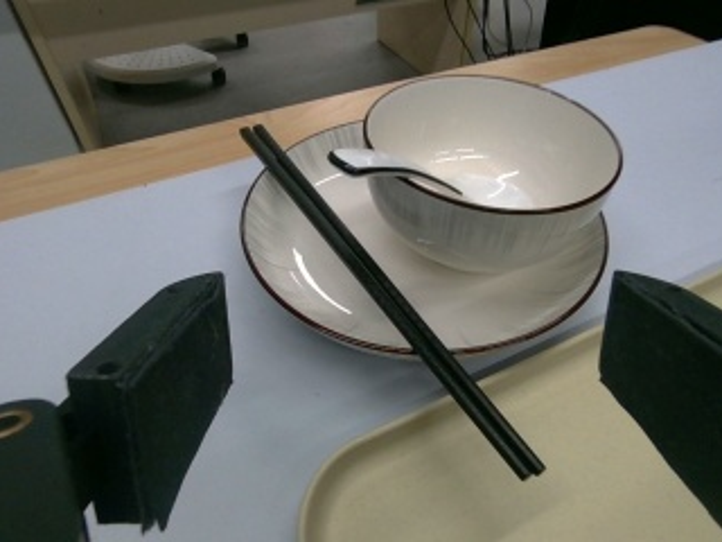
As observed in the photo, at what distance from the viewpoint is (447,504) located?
17.5 cm

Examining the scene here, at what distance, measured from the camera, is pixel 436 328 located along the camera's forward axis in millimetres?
224

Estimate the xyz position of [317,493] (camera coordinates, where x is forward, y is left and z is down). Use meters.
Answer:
(0.170, 0.015, 0.077)

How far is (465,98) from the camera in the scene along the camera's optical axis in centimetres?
25.8

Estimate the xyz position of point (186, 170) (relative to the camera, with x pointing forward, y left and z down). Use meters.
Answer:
(0.363, 0.129, -0.074)

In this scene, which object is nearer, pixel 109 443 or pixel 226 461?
pixel 109 443

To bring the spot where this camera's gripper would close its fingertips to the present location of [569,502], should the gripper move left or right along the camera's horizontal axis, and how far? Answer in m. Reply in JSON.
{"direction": "right", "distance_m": 0.065}

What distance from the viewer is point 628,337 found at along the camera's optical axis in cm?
8.9

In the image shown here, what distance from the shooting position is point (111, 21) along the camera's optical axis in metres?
1.119

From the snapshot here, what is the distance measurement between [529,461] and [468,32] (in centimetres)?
162.3

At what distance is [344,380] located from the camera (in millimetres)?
215

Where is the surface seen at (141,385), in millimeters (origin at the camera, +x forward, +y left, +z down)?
(64, 29, 15)

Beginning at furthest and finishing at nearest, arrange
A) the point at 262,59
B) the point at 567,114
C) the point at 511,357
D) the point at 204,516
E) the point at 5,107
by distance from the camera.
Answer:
the point at 262,59, the point at 5,107, the point at 567,114, the point at 511,357, the point at 204,516

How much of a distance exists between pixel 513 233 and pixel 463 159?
3.41 inches

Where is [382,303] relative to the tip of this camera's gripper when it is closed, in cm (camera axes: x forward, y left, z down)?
(8.5, 0.2, 0.6)

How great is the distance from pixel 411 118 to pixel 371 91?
0.214 meters

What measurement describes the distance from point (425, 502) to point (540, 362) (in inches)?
2.96

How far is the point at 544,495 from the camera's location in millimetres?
177

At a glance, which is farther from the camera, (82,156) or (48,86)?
(48,86)

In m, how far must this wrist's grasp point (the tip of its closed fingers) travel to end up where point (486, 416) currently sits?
0.071

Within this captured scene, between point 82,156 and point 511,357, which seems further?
point 82,156

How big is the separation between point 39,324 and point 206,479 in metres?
0.125

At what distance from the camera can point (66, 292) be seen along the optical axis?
9.98 inches

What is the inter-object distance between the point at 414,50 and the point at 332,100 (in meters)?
1.466

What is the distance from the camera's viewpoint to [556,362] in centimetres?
20.9

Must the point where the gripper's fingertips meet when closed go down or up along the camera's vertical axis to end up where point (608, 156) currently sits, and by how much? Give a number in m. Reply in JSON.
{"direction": "up", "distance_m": 0.059}

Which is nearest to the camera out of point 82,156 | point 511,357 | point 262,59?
point 511,357
